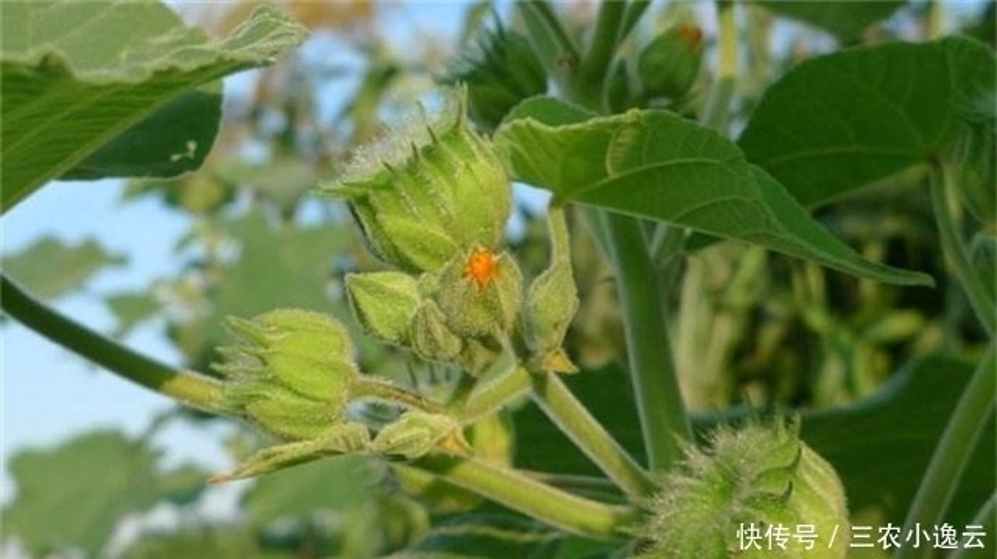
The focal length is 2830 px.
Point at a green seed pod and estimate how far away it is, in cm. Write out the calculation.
Position in the image: (429, 190)
Endpoints: (362, 228), (494, 154)
Apparent span = √((494 − 362)² + (228 − 154)²) = 151 px
Actual span ≈ 1.7 cm
Distance = focal length × actual span / apparent span = 2830 × 1.7 / 151 = 31.9 cm
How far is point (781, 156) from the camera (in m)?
0.398
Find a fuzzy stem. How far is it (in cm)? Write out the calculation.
Position in the image: (648, 344)
Endpoints: (623, 217), (670, 463)
Apparent span = √((670 − 623)² + (463 − 217)²) = 250 px
Actual span ≈ 3.2 cm
Distance = focal length × actual span / apparent span = 2830 × 3.2 / 250 = 36.2 cm
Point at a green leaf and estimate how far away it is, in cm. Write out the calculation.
Position in the image: (670, 181)
Endpoints: (505, 122), (929, 277)
Apparent span = √((929 − 505)² + (277 − 122)²) = 451 px
Actual span ≈ 5.1 cm
Distance = focal length × actual span / apparent span = 2830 × 5.1 / 451 = 32.0 cm
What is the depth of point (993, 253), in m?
0.371
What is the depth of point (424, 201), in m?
0.320
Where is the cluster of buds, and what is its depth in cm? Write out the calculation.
Position in the image: (436, 242)
Endpoints: (418, 114), (455, 363)
Apparent span = √((455 − 418)² + (363 − 114)²) = 252 px
Actual span ≈ 2.8 cm
Distance = focal length × actual span / apparent span = 2830 × 2.8 / 252 = 31.4 cm
